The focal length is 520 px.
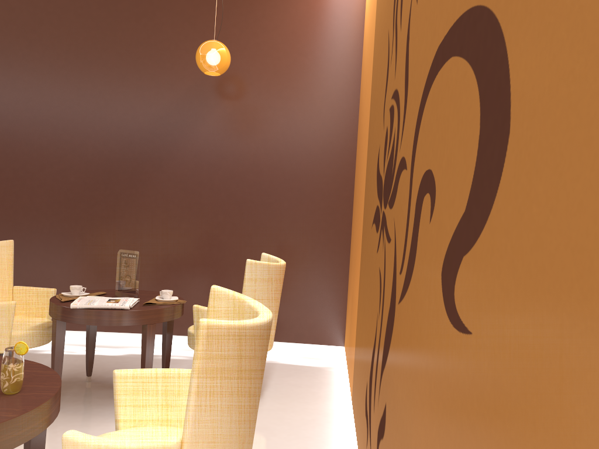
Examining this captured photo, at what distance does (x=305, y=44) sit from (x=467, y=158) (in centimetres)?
440

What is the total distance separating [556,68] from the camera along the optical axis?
0.56 m

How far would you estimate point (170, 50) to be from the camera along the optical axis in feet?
16.4

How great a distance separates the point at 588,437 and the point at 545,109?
0.34m

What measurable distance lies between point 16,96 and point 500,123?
16.9ft

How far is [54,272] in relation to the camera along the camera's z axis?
4.93 metres

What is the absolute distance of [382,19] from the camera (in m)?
2.90

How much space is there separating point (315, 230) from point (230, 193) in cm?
89

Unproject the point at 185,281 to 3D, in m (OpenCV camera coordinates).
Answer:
(-1.11, 0.55, 5.02)

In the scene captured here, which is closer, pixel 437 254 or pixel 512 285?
pixel 512 285

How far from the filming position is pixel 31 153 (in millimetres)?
4877

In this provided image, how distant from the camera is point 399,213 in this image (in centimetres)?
171

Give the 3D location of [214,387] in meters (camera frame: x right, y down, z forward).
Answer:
(-0.24, 0.46, 1.46)

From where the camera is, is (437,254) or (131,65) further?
(131,65)

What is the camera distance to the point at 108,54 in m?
4.95

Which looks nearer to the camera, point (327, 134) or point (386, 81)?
point (386, 81)

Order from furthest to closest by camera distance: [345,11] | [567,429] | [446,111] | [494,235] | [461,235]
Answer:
[345,11]
[446,111]
[461,235]
[494,235]
[567,429]

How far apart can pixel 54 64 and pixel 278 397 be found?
3.69 metres

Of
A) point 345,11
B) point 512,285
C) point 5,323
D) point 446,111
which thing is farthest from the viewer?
point 345,11

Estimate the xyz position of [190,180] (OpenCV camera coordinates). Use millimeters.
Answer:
(-1054, -427, 5010)

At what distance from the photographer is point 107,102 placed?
4958 mm

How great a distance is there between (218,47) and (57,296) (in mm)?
2336

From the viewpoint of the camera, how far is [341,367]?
4.63 meters
